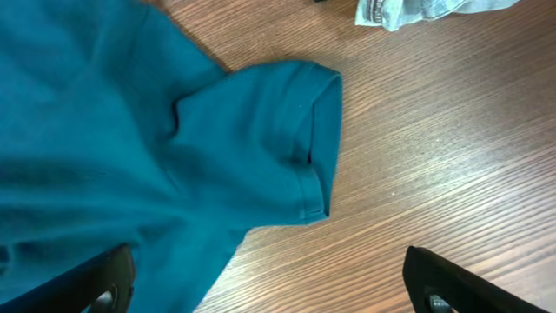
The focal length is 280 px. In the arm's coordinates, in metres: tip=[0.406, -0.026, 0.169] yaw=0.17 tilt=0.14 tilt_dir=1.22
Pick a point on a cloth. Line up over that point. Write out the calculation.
Cloth: at (167, 153)
Going straight down, the gripper lands at: (263, 137)
Offset right in the picture ≈ -0.090 m
Offset up in the picture ≈ -0.016 m
Picture right, in the arm's axes = (cos(yaw), sin(yaw)) = (cos(0.17), sin(0.17)) = (0.986, 0.169)
Picture up, in the arm's axes = (-sin(yaw), cos(yaw)) = (-0.169, 0.986)
Move = offset right × picture right + offset up × picture up = -0.090 × (0.986, 0.169) + (-0.016) × (-0.169, 0.986) = (-0.086, -0.031) m
Goal = tip + move = (0.406, -0.026) + (-0.086, -0.031) = (0.320, -0.057) m
Length of the move = √((-0.086)² + (-0.031)²) = 0.091 m
Lined up before the move (within 0.02 m)? 0.091 ≥ 0.02, so no
